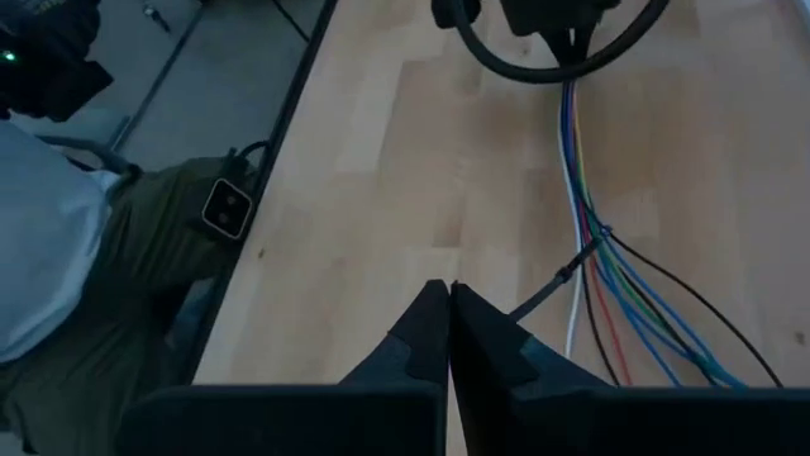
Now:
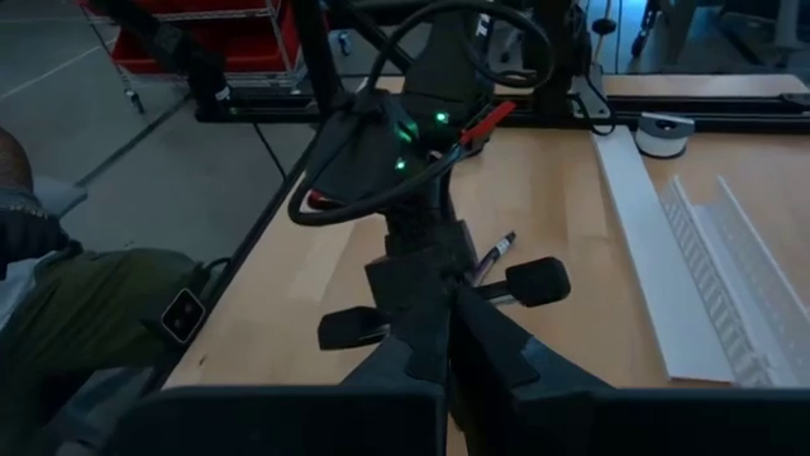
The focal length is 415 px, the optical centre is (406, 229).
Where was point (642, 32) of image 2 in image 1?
out of view
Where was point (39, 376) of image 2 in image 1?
[145, 293]
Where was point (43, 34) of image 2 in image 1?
out of view
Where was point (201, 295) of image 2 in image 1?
[245, 187]
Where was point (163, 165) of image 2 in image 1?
[203, 79]
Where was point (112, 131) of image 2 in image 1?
[146, 56]
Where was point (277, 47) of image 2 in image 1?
out of view
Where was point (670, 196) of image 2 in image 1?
out of view
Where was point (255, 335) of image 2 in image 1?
[311, 218]
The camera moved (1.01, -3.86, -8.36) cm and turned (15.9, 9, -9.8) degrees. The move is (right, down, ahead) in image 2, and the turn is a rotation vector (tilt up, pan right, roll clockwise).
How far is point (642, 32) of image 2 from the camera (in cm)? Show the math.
Same point in image 1: out of view, so can't triangulate
Depth ≈ 239.5 cm
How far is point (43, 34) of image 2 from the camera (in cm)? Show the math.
Same point in image 1: out of view, so can't triangulate
Depth ≈ 374.3 cm
